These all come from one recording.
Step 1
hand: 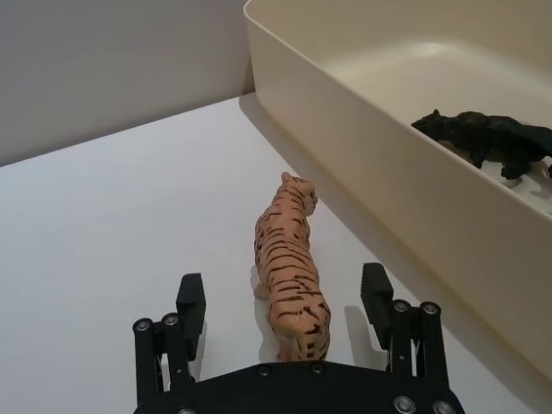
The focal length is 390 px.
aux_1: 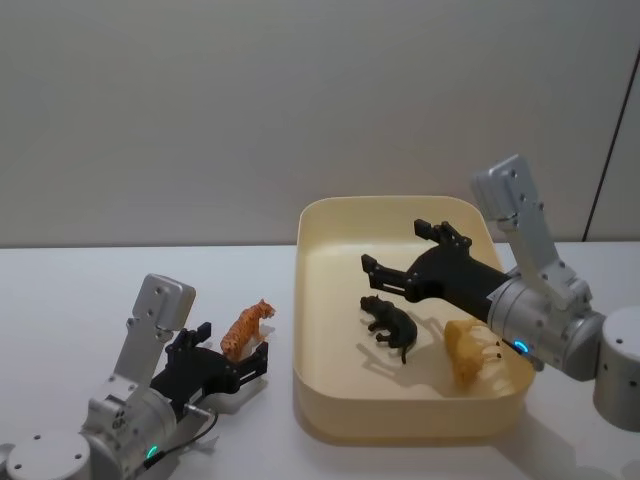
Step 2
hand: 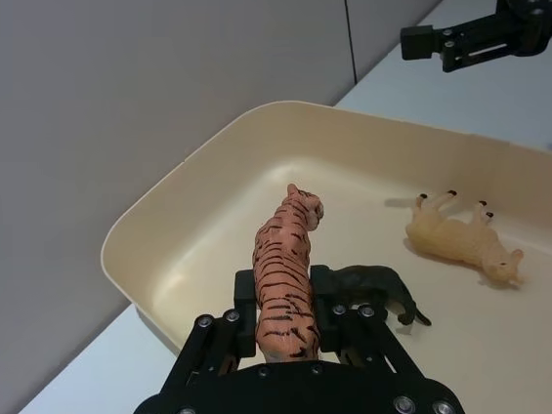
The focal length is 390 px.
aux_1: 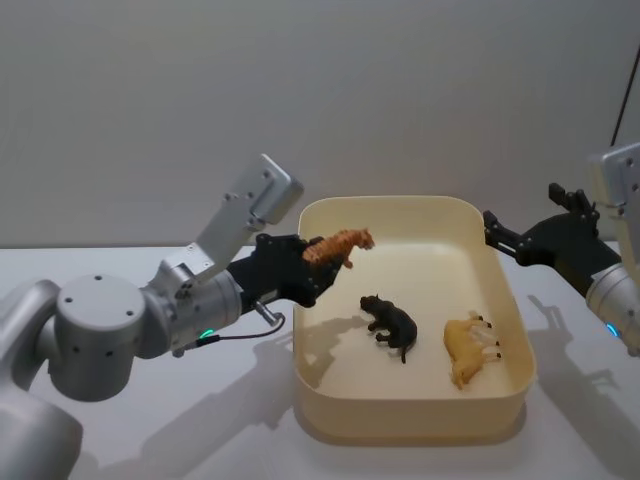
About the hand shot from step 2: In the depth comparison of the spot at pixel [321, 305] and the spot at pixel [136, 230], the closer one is the spot at pixel [321, 305].
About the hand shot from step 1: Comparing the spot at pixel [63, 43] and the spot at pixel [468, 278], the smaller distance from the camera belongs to the spot at pixel [468, 278].
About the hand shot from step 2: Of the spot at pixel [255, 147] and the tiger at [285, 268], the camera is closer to the tiger at [285, 268].
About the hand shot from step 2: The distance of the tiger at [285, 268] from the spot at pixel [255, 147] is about 25.4 cm.
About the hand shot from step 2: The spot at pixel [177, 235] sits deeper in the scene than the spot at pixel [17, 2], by 13.4 cm.
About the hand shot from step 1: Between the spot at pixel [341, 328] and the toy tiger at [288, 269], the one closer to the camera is the toy tiger at [288, 269].
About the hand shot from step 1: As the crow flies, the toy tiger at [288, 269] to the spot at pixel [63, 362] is 10.8 cm.
